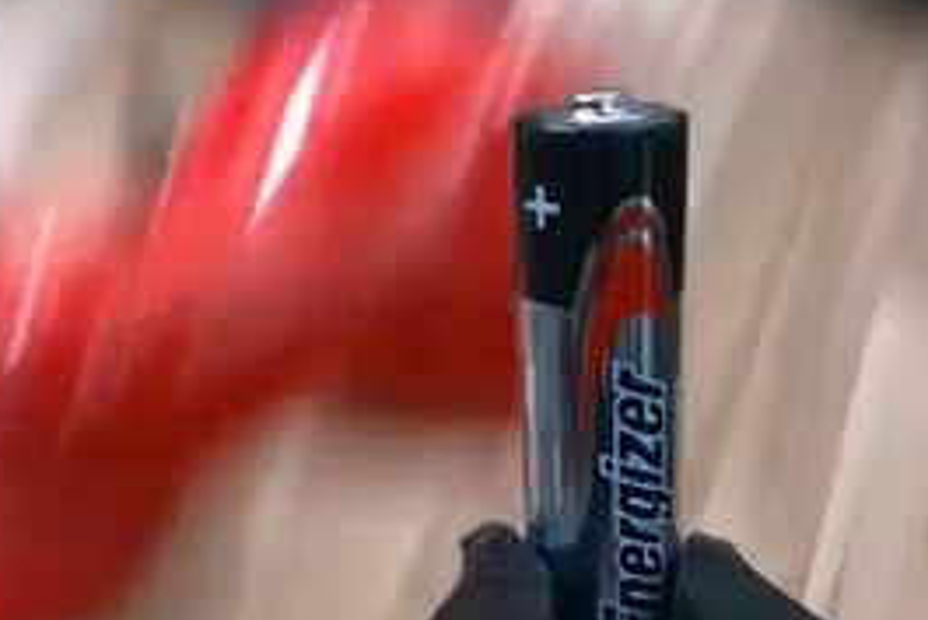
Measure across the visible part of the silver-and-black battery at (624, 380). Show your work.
Real size ≈ 1.3 cm
Edges: (527, 380), (677, 380)
Size in pixels = 677 − 527 = 150 px
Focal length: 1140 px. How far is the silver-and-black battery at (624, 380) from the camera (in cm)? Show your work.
Depth = focal length × real size / size in pixels = 1140 × 1.3 / 150 = 9.9 cm
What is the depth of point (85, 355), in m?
0.180
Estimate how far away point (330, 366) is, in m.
0.224
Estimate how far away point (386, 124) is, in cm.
23.6
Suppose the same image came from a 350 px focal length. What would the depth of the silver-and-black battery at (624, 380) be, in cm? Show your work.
Depth = focal length × real size / size in pixels = 350 × 1.3 / 150 = 3.0 cm
